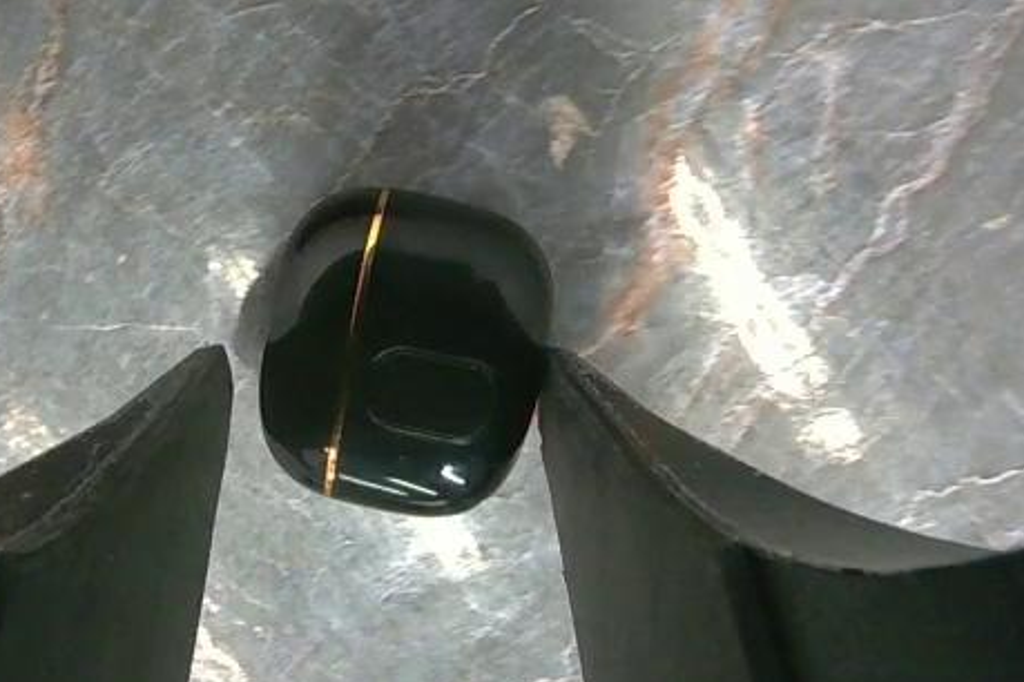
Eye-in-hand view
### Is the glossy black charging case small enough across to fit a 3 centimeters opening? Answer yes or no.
No.

